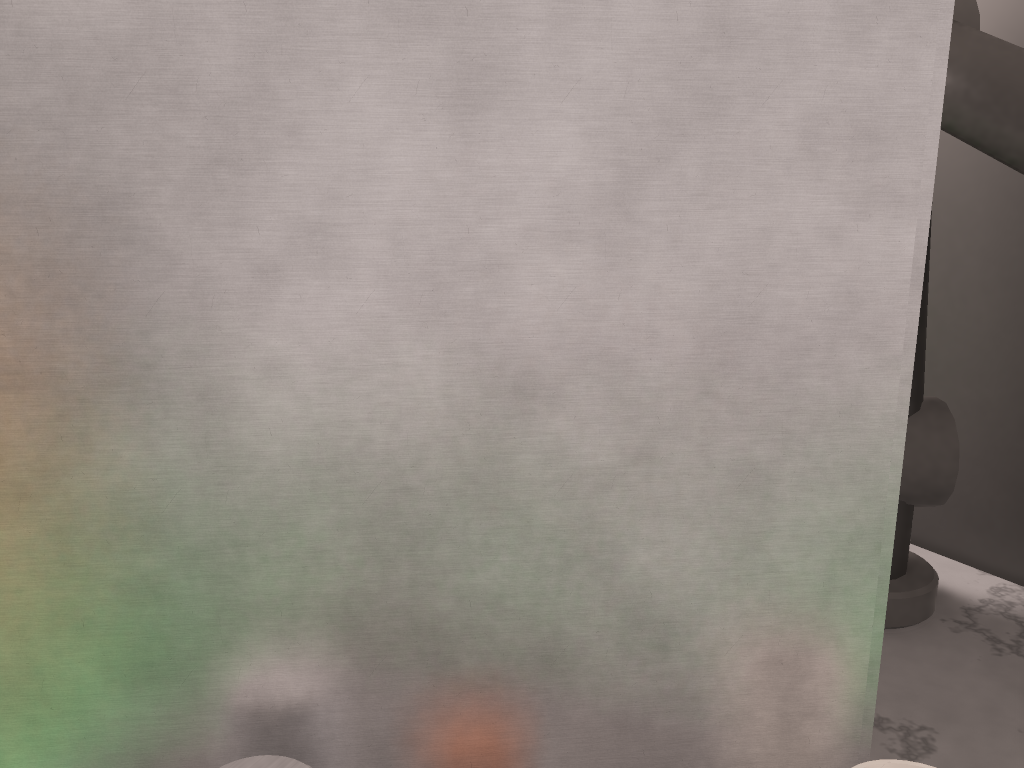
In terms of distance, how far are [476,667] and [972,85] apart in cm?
55.7

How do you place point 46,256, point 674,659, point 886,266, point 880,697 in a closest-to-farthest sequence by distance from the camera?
point 46,256, point 886,266, point 674,659, point 880,697

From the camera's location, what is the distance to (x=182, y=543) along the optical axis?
0.460 m

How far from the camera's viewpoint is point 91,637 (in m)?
0.466

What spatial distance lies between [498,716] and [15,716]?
0.787 ft

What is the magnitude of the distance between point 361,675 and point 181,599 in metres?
0.097

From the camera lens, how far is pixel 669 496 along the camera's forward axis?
48.4cm

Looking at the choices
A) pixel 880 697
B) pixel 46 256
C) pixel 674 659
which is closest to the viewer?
pixel 46 256

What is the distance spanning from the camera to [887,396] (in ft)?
1.591

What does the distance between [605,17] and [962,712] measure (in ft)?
1.918

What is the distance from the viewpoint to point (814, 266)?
46.3 cm

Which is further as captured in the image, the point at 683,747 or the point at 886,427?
the point at 683,747

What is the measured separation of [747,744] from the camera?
20.73 inches

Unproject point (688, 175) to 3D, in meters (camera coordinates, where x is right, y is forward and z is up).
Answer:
(0.082, 0.445, 0.097)

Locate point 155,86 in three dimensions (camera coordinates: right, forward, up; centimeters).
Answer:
(-15.2, 40.8, 12.7)

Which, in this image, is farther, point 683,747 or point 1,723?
point 683,747

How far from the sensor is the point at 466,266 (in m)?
0.443

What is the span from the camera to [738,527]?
49.3cm

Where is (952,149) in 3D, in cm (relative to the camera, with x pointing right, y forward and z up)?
(42.9, 93.1, 22.8)

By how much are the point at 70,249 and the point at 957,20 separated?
2.325ft

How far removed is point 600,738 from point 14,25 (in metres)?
0.440

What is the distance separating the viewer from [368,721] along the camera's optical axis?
1.624 ft
